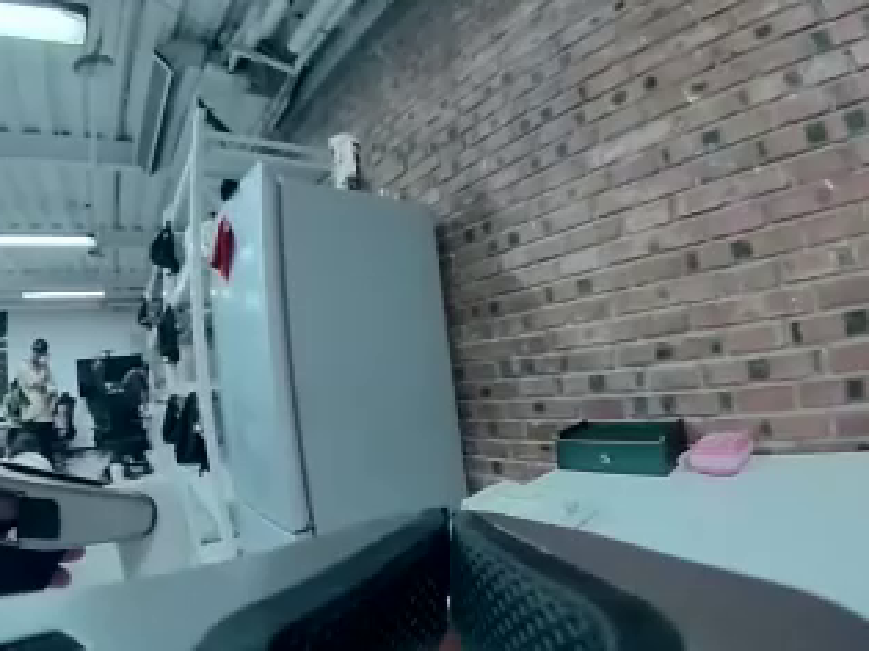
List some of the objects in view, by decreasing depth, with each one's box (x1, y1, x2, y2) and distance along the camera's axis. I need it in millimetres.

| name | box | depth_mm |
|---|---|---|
| white metal rack | [163, 108, 328, 560] | 1443 |
| white refrigerator | [210, 166, 466, 549] | 989 |
| green box | [557, 419, 687, 477] | 815 |
| pink object | [684, 433, 753, 477] | 672 |

